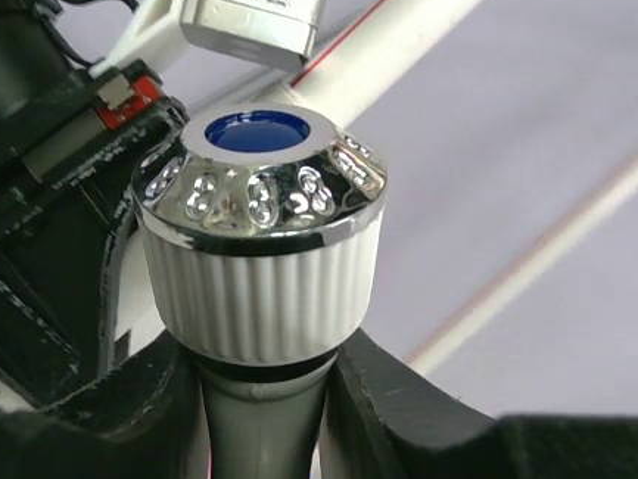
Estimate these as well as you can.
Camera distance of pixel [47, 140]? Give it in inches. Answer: Somewhere near 6.7 in.
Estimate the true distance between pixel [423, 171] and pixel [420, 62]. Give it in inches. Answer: Roughly 6.6 in in a straight line.
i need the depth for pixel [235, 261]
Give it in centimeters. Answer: The camera is 8.2 cm from pixel [235, 261].
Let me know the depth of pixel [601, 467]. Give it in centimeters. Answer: It's 3.4 cm away.
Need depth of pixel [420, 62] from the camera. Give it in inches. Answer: That's 33.7 in.
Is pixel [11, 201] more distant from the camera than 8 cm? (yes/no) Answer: Yes
